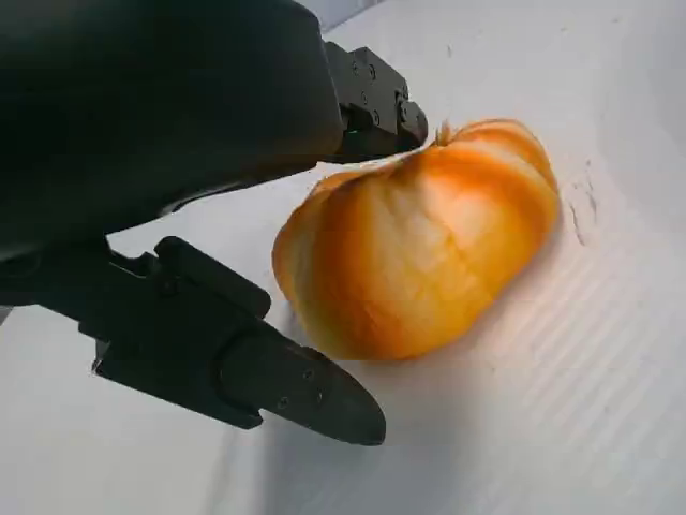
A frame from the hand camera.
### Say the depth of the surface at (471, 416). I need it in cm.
12.7 cm

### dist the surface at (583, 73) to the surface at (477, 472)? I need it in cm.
16.2 cm

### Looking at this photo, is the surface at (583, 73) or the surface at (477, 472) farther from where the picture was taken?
The surface at (583, 73)

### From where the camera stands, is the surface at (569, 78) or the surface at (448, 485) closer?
The surface at (448, 485)

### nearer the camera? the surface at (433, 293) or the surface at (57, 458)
The surface at (433, 293)

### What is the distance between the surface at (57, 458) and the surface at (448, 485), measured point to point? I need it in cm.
23.3 cm

